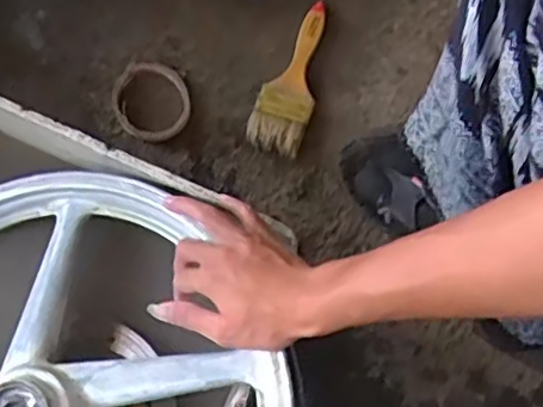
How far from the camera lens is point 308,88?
75.3cm

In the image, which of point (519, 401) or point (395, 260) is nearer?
point (395, 260)

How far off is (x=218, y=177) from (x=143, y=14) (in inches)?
8.45

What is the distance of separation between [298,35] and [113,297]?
35.2cm

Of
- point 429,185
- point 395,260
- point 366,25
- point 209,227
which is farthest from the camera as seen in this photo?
point 366,25

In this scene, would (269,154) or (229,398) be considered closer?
(229,398)

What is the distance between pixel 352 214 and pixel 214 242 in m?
0.20

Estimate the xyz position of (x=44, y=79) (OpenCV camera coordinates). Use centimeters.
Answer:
(-25.1, -13.7, 76.5)

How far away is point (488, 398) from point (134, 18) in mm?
549

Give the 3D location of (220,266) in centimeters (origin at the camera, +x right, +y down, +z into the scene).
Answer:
(-4.0, 4.9, 54.6)

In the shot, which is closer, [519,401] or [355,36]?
[519,401]

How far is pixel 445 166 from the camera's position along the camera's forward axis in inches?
23.53

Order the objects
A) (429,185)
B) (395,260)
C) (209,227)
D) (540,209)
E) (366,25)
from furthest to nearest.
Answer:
1. (366,25)
2. (429,185)
3. (209,227)
4. (395,260)
5. (540,209)

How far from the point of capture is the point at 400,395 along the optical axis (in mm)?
696

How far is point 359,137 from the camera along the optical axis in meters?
0.75

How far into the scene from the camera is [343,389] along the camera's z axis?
2.292 ft

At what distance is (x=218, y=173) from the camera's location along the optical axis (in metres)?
0.74

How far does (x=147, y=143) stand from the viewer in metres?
0.74

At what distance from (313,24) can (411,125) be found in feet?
0.70

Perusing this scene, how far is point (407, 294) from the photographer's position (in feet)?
1.43

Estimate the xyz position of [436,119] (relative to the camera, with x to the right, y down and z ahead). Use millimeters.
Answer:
(131, -67, 574)

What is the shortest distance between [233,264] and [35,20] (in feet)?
1.38

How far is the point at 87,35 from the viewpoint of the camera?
79.0cm
